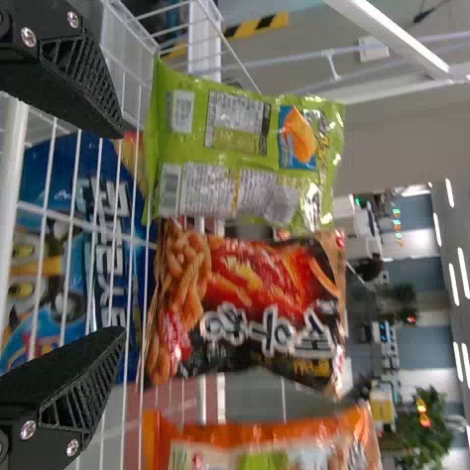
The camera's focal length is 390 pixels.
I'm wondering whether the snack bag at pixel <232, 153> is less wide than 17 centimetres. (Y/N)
Y.
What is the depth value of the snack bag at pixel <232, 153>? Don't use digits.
Thirty-nine centimetres.
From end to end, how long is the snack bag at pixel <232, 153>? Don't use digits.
Twenty-one centimetres.
